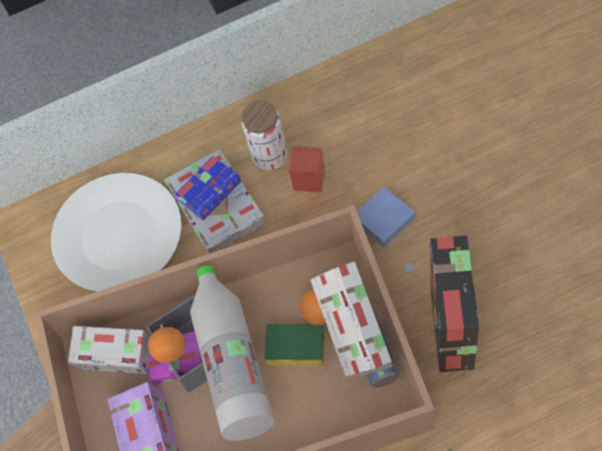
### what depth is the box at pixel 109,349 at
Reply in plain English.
Depth: 181 centimeters.

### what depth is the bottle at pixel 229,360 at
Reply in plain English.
Depth: 170 centimeters.

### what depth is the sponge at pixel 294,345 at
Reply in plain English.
Depth: 184 centimeters.

